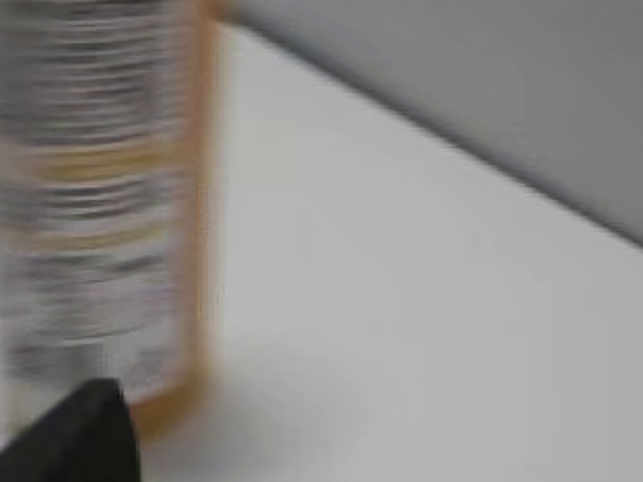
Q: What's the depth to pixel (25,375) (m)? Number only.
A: 0.233
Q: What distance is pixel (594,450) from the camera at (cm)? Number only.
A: 23.7
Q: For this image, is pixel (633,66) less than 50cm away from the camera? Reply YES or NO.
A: YES
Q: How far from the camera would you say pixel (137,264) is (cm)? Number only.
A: 22.2
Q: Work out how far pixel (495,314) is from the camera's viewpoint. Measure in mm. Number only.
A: 280
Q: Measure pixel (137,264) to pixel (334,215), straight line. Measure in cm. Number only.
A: 11.4
